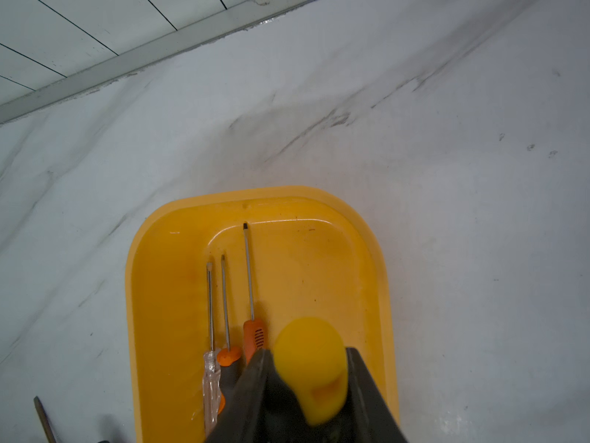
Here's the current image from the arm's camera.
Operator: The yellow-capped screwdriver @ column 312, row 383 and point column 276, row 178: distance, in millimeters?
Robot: Around 157 mm, point to point.
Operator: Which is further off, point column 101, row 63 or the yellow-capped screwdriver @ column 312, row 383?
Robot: Point column 101, row 63, by depth.
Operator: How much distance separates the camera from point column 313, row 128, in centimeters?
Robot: Depth: 19.7 cm.
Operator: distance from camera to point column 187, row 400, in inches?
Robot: 7.7 in.
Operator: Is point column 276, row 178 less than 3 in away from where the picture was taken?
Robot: no
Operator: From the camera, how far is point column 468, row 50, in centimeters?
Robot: The camera is 16.5 cm from point column 468, row 50.
